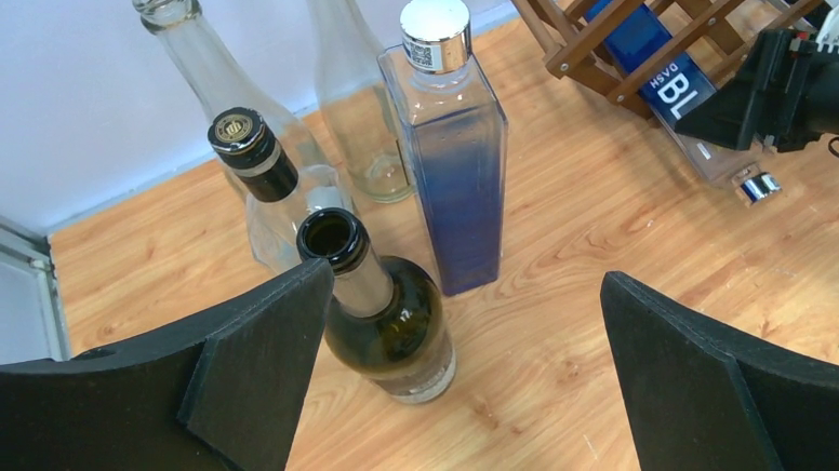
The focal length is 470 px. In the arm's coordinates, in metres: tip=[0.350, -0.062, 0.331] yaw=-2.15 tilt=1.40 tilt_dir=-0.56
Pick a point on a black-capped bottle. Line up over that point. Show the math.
Black-capped bottle: at (291, 192)
Where the gripper would land: (491, 413)
Offset right in the picture ≈ -0.112 m
Offset up in the picture ≈ 0.089 m
Picture right, in the arm's axes = (cos(yaw), sin(yaw)) = (cos(-2.15), sin(-2.15)) = (-0.547, -0.837)
Picture up, in the arm's axes = (-sin(yaw), cos(yaw)) = (0.837, -0.547)
Move = offset right × picture right + offset up × picture up = -0.112 × (-0.547, -0.837) + 0.089 × (0.837, -0.547) = (0.136, 0.045) m
Target = tip + move = (0.350, -0.062) + (0.136, 0.045) = (0.486, -0.017) m
Length of the move = √(0.136² + 0.045²) = 0.143 m
Lined up before the move (within 0.02 m)? 0.143 ≥ 0.02, so no
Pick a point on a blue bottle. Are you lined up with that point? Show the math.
Blue bottle: at (450, 111)
Where the gripper would land: (491, 413)
Offset right in the picture ≈ -0.014 m
Offset up in the picture ≈ 0.109 m
Picture right, in the arm's axes = (cos(yaw), sin(yaw)) = (cos(-2.15), sin(-2.15)) = (-0.547, -0.837)
Picture up, in the arm's axes = (-sin(yaw), cos(yaw)) = (0.837, -0.547)
Move = offset right × picture right + offset up × picture up = -0.014 × (-0.547, -0.837) + 0.109 × (0.837, -0.547) = (0.099, -0.048) m
Target = tip + move = (0.350, -0.062) + (0.099, -0.048) = (0.449, -0.110) m
Length of the move = √(0.099² + (-0.048)²) = 0.110 m
Lined up (within 0.02 m)? 0.110 ≥ 0.02, so no
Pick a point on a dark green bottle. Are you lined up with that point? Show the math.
Dark green bottle: at (386, 333)
Where the gripper would land: (491, 413)
Offset right in the picture ≈ -0.053 m
Offset up in the picture ≈ 0.015 m
Picture right, in the arm's axes = (cos(yaw), sin(yaw)) = (cos(-2.15), sin(-2.15)) = (-0.547, -0.837)
Picture up, in the arm's axes = (-sin(yaw), cos(yaw)) = (0.837, -0.547)
Move = offset right × picture right + offset up × picture up = -0.053 × (-0.547, -0.837) + 0.015 × (0.837, -0.547) = (0.042, 0.036) m
Target = tip + move = (0.350, -0.062) + (0.042, 0.036) = (0.392, -0.026) m
Length of the move = √(0.042² + 0.036²) = 0.055 m
Lined up (within 0.02 m)? 0.055 ≥ 0.02, so no
